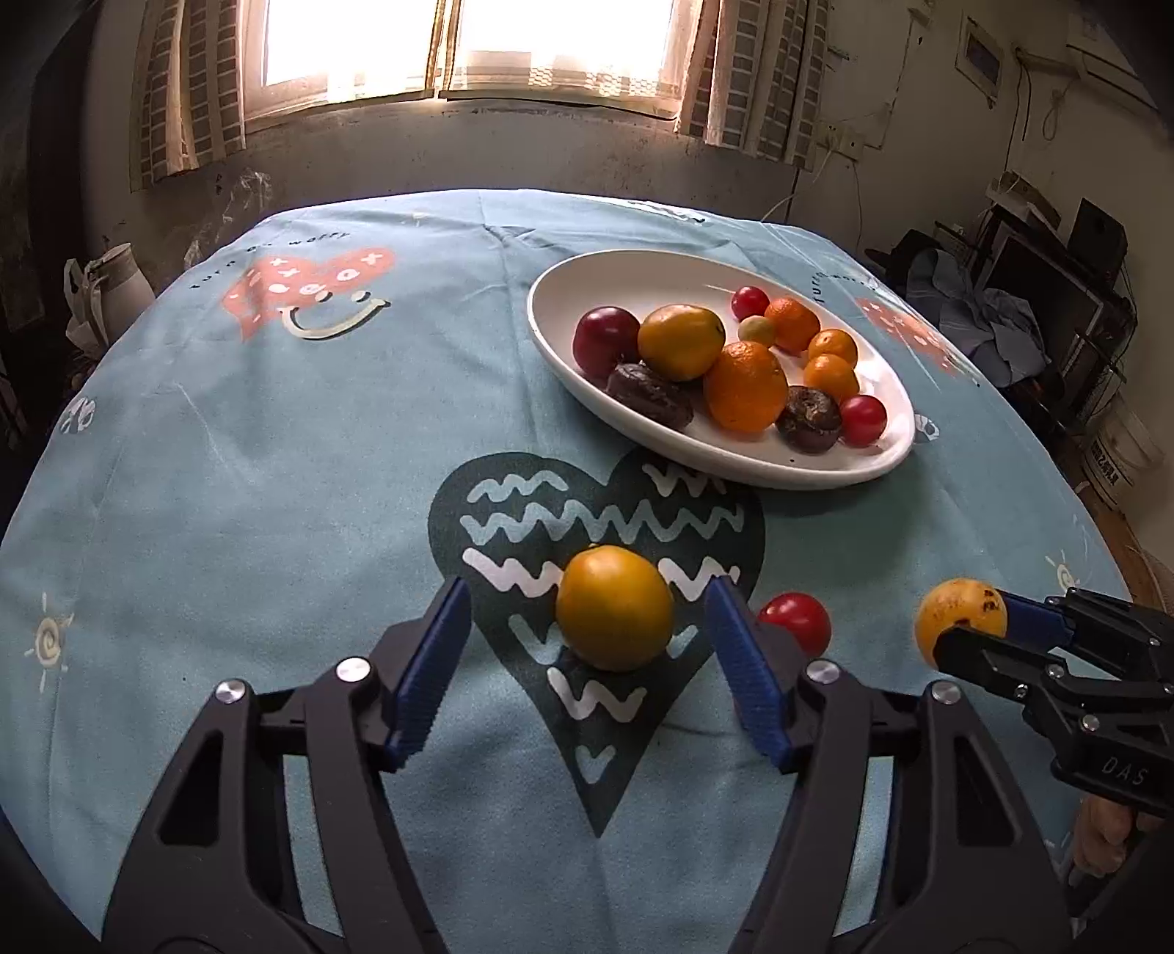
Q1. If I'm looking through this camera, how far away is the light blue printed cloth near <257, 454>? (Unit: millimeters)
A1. 173mm.

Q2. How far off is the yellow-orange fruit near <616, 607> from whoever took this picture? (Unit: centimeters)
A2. 12.9cm.

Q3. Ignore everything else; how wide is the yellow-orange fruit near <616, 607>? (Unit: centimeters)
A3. 3.7cm.

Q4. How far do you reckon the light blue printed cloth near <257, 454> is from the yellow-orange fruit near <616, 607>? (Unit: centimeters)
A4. 17.8cm.

